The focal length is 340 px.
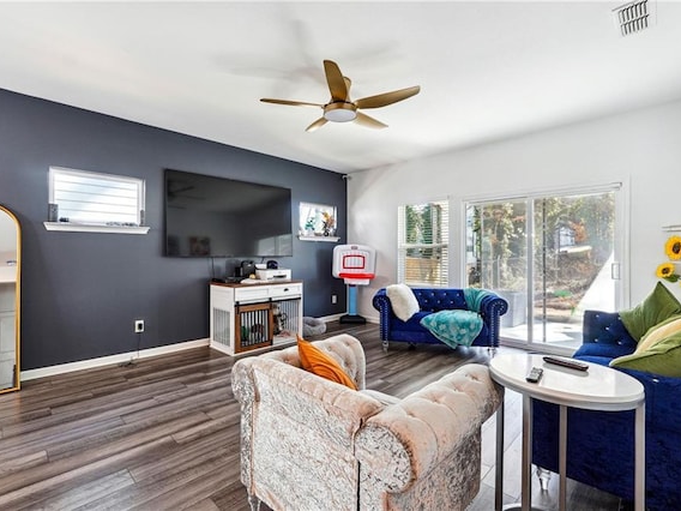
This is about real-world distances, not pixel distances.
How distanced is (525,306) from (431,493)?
3.84 meters

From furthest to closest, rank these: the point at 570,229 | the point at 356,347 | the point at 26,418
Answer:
the point at 570,229
the point at 26,418
the point at 356,347

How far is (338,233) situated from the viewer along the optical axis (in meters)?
6.22

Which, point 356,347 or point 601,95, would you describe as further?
point 601,95

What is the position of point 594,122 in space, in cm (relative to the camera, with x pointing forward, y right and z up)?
(387, 284, 149)

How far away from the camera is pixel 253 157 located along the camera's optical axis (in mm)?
4893

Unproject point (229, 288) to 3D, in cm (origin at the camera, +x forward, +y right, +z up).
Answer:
(402, -134, -40)

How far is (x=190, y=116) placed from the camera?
3639mm

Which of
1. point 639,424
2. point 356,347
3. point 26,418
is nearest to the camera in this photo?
point 639,424

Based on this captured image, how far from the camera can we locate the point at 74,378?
3.15 metres

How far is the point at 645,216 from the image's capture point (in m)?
3.59

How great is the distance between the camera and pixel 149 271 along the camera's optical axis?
3877mm

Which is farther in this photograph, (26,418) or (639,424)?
(26,418)

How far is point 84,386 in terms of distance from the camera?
2.97m

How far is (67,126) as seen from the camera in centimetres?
333

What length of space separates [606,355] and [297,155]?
4318mm

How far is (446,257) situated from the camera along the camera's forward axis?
5.16m

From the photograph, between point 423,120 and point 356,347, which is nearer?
point 356,347

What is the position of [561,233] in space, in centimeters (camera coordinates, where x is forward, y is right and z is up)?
(419, 269, 27)

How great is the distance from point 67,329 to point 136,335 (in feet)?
2.09

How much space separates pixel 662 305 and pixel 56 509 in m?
4.07

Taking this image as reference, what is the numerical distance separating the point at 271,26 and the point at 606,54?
2.49m

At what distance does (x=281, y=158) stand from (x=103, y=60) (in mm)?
2847
